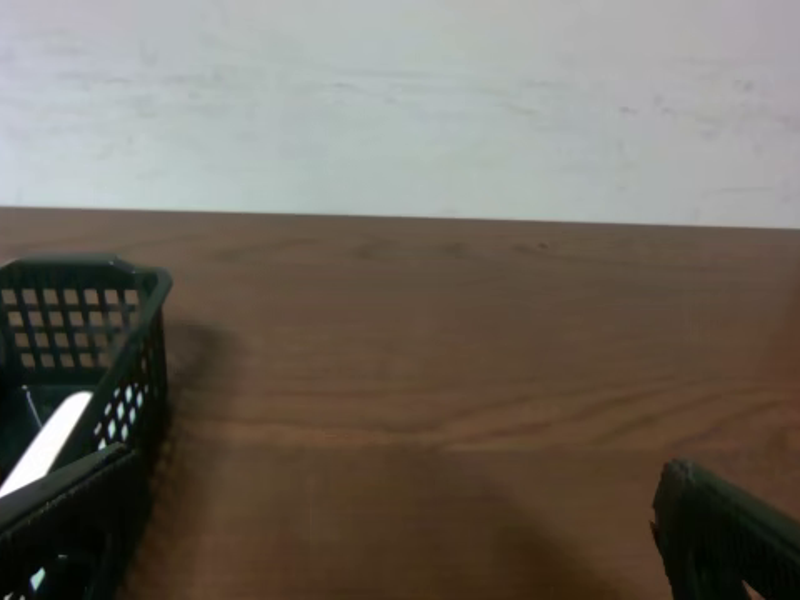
1. In this image, how far are the gripper's fingertips from the black container at (32, 330)?
[A] 15.8 centimeters [B] 7.4 centimeters [C] 3.5 centimeters [D] 33.6 centimeters
D
